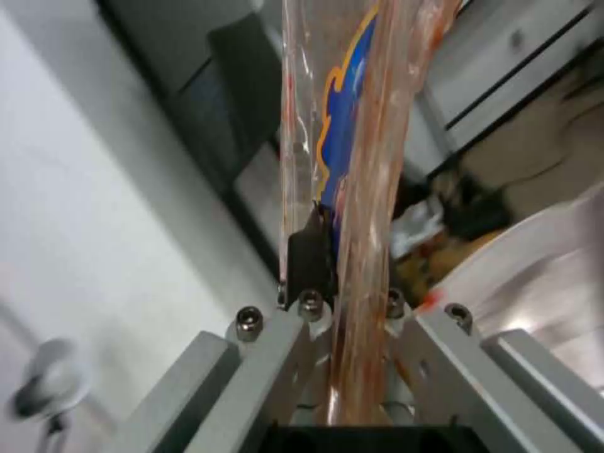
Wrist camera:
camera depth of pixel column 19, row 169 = 660 mm.
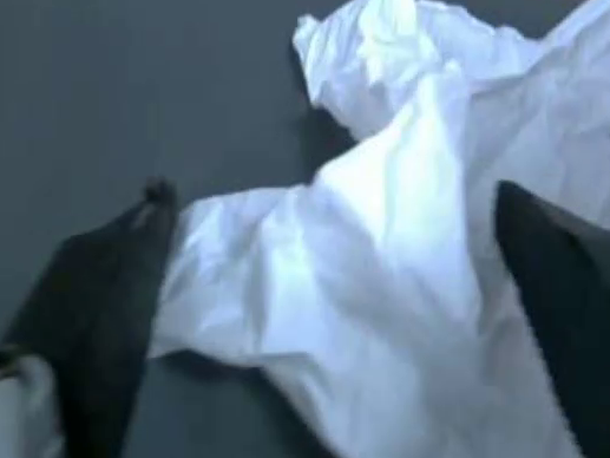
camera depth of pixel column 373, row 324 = 107 mm.
